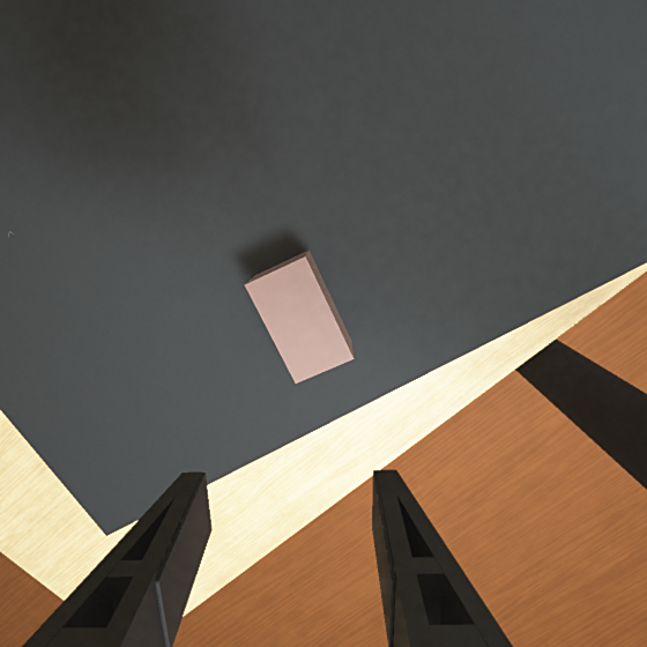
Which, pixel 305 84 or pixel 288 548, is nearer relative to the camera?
pixel 305 84

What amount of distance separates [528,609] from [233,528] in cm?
122.5

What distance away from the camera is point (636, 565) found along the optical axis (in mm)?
1161

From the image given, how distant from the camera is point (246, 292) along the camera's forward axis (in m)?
0.33

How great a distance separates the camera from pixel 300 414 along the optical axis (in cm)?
36.1

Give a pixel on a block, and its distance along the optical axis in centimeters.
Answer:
[300, 317], 29.5 centimeters

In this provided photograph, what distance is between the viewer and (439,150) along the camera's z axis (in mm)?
303

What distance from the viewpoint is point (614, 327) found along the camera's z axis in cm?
98.5

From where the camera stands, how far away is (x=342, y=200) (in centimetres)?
31.3

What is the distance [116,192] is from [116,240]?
0.117 feet

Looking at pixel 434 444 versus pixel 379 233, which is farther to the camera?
pixel 434 444

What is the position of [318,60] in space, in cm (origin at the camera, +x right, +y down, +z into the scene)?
(-0.4, -17.9, 28.9)

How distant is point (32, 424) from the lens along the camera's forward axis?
370 mm

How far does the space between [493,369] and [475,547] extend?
1031 mm

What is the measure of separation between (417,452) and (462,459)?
117mm

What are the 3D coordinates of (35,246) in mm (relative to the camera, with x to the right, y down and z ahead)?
(-222, -59, 328)

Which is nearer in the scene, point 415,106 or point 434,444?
point 415,106

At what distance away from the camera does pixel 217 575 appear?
410 mm
